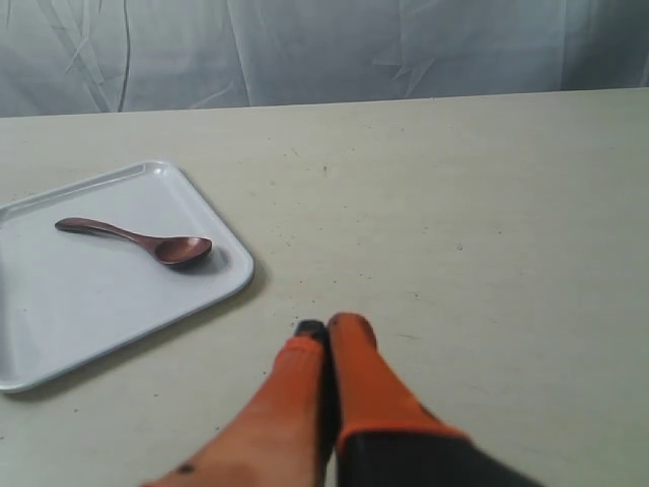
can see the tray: yes
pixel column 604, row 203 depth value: 43.5 centimeters
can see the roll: no
